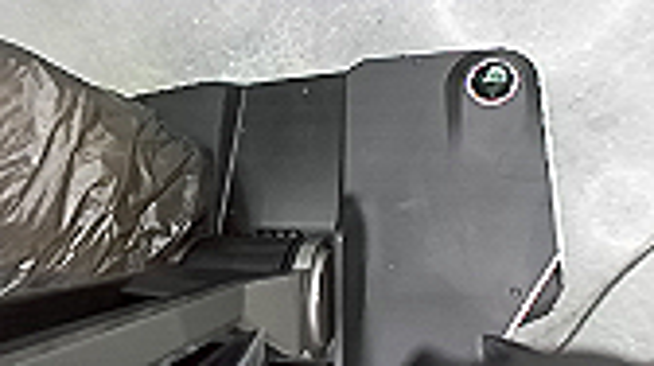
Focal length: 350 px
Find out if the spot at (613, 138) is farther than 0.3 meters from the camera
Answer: yes
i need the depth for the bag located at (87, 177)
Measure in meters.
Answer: 0.287 meters from the camera.
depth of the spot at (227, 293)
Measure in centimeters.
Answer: 23.4 centimeters or so.
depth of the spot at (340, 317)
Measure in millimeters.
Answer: I'd estimate 374 millimeters.
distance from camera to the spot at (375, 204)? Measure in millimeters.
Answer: The spot at (375, 204) sits about 411 millimeters away.
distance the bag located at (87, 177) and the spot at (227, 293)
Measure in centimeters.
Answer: About 16.0 centimeters, straight-line.
